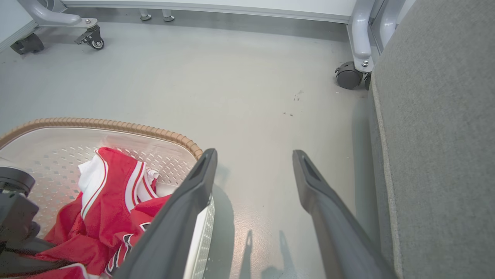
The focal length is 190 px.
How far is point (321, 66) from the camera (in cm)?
49.9
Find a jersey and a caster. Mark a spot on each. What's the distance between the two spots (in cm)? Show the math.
Jersey: pixel (98, 229), depth ≈ 23.1 cm
Caster: pixel (349, 76), depth ≈ 42.9 cm
Gap in the image plane ≈ 49.1 cm
Depth gap = 42.9 − 23.1 = 19.8 cm
Total distance = √(gap in the image plane² + depth gap²) = √(49.1² + 19.8²) = 52.9 cm
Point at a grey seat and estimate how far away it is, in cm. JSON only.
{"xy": [432, 90], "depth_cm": 17.8}
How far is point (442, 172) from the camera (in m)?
0.149
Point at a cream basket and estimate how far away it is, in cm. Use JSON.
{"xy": [50, 144], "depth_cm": 25.5}
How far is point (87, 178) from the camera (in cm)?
27.7
